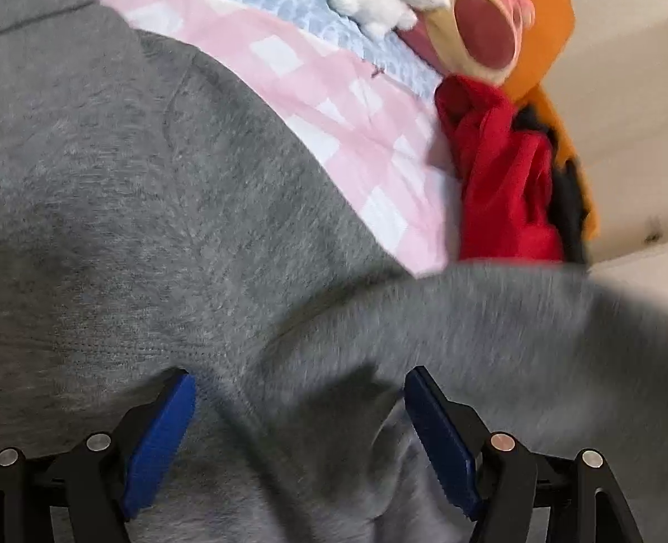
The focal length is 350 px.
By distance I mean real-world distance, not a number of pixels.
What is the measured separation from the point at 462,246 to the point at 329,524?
23.0 centimetres

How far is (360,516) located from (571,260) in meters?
0.277

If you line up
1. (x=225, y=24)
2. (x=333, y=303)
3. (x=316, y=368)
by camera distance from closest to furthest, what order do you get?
(x=316, y=368)
(x=333, y=303)
(x=225, y=24)

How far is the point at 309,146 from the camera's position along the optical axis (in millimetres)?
187

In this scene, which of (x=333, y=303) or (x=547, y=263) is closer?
(x=333, y=303)

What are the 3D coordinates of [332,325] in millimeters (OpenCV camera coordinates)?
(-1, 20, 129)

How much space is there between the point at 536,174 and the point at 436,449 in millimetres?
299

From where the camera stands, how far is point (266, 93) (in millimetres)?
194

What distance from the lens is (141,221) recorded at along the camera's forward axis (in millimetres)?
97

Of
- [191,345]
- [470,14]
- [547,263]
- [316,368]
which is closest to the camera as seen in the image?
[191,345]

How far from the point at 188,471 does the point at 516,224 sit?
27.1 centimetres

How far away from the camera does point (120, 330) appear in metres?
0.086

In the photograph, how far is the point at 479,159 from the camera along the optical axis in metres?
0.298

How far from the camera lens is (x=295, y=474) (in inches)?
4.50

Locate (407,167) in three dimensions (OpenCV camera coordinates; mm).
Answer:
(60, -83, 264)

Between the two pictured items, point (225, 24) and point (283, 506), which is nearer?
point (283, 506)

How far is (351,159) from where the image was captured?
0.212 m

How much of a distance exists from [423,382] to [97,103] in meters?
0.149

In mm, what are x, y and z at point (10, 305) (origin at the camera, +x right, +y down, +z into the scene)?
(-90, 9, 65)

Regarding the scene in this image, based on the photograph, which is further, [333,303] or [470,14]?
[470,14]

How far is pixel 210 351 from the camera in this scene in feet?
0.347

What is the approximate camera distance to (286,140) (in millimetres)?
158

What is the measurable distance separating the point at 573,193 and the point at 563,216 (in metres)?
0.303
